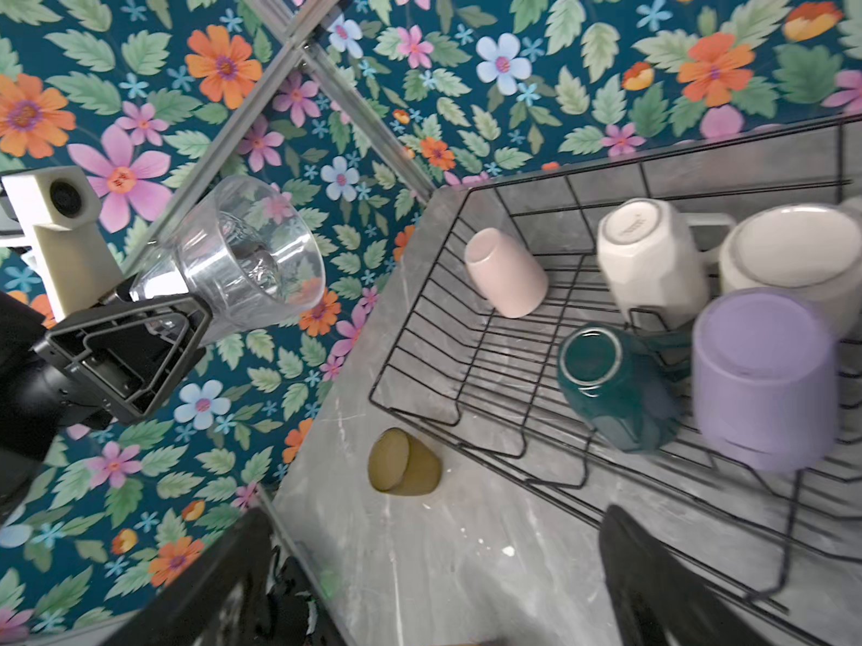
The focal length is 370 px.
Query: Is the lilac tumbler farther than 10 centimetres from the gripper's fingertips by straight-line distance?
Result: yes
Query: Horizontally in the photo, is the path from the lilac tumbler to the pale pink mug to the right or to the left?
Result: left
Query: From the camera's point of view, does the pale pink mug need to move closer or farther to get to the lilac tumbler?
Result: closer
